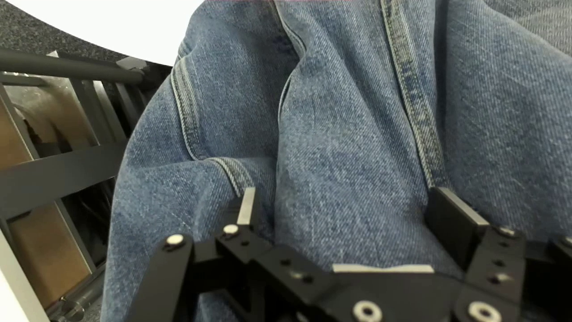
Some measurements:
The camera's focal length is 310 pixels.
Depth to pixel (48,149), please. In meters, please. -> about 0.769 m
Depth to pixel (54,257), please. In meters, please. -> about 0.669 m
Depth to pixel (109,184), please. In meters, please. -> about 0.827 m
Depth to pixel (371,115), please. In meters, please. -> about 0.160 m
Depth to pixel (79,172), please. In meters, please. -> about 0.640 m
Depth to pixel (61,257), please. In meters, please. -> about 0.688 m
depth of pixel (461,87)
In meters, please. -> about 0.153 m
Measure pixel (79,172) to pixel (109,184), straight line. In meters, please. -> about 0.196 m
